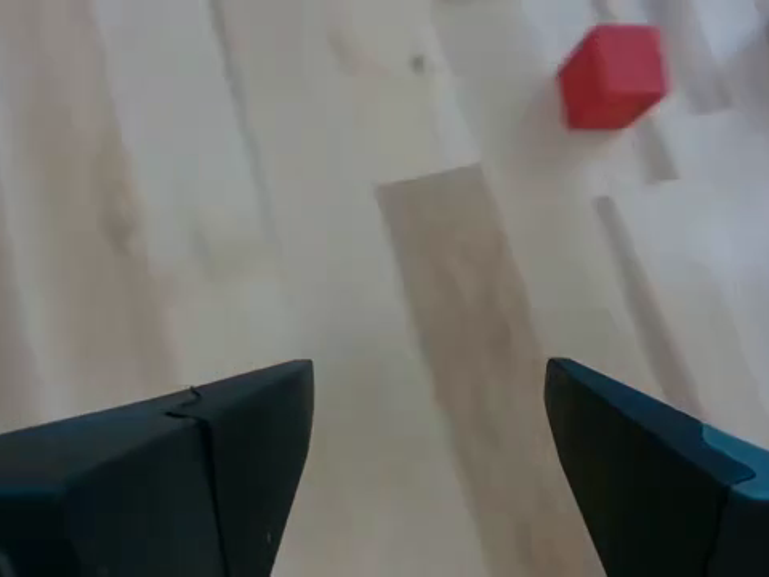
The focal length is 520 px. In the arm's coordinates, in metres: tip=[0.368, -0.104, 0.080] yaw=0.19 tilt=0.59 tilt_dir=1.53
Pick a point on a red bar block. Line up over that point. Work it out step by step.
Red bar block: at (611, 77)
Where the gripper would land: (378, 396)
Error right in the picture ≈ 0.086 m
Error up in the picture ≈ 0.119 m
Picture right, in the arm's axes = (cos(yaw), sin(yaw)) = (cos(0.19), sin(0.19)) = (0.982, 0.189)
Picture up, in the arm's axes = (-sin(yaw), cos(yaw)) = (-0.189, 0.982)
Move = error right × picture right + error up × picture up = 0.086 × (0.982, 0.189) + 0.119 × (-0.189, 0.982) = (0.062, 0.133) m
Target = tip + move = (0.368, -0.104) + (0.062, 0.133) = (0.430, 0.029) m
Length of the move = √(0.062² + 0.133²) = 0.147 m
Lined up before moving (within 0.02 m)? 0.147 ≥ 0.02, so no
